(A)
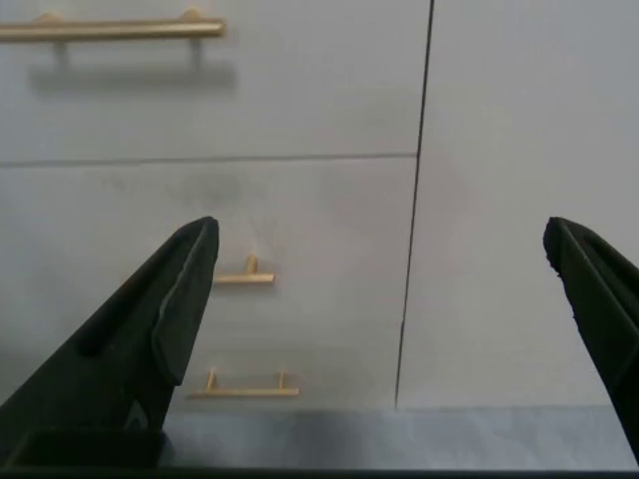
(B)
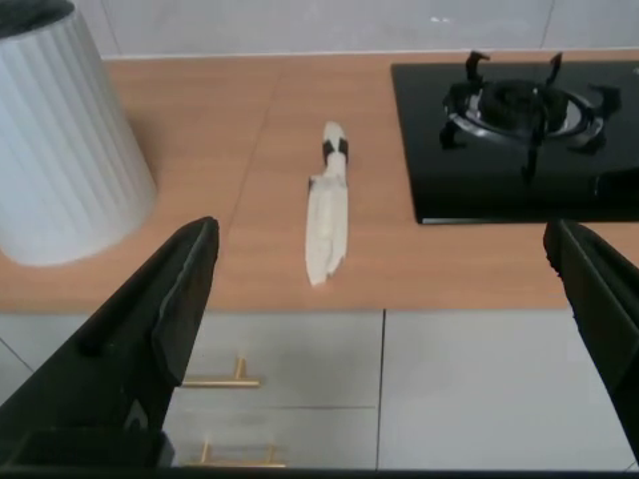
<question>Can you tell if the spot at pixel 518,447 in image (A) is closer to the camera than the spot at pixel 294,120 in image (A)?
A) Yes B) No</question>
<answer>B)</answer>
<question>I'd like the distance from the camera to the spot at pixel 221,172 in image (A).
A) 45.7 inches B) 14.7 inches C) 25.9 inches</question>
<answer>B)</answer>
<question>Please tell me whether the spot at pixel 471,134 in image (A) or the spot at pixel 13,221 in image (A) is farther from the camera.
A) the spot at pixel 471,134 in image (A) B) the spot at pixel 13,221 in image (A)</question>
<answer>B)</answer>
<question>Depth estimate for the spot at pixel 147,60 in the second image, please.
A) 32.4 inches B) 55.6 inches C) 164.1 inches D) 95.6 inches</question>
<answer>A)</answer>
